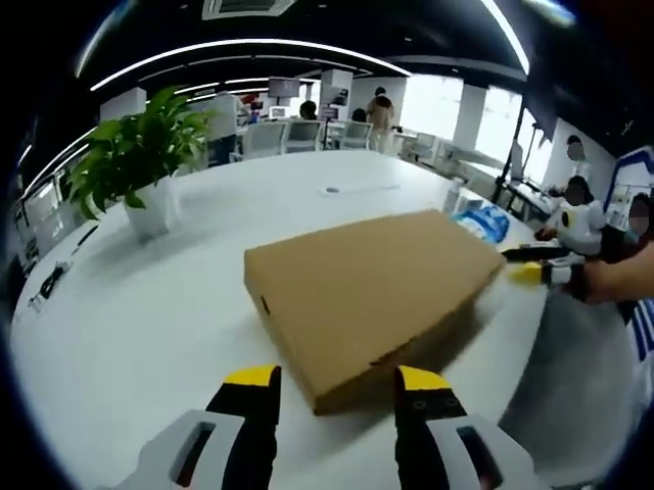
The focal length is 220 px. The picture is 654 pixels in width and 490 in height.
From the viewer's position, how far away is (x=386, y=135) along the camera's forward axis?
10.170 ft

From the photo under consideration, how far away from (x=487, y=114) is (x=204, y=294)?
5.23m

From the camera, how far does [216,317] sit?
24.1cm

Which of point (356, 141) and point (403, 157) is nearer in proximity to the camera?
point (356, 141)

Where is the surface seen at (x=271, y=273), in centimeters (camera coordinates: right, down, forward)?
(-5.9, 0.6, 18.8)

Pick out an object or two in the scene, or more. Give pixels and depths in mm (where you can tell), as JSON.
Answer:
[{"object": "potted plant", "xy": [133, 163]}, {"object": "white table", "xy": [143, 316]}, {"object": "closed brown cardboard shoe box", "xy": [368, 291], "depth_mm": 183}]

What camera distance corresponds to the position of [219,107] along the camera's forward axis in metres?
1.74

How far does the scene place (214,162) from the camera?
7.490 ft

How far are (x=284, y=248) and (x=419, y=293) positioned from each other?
138 millimetres

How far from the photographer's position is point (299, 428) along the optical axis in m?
0.16

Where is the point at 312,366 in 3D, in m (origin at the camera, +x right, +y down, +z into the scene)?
(-0.016, 0.067, 0.131)

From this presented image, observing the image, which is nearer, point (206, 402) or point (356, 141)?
point (206, 402)

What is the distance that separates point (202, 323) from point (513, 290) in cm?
53.7

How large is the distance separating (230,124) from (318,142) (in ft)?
3.80

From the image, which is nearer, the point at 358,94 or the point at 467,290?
the point at 467,290

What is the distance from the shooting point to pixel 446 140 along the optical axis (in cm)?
376.6

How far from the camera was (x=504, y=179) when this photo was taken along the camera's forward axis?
2.759ft

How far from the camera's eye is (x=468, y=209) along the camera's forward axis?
53.1cm
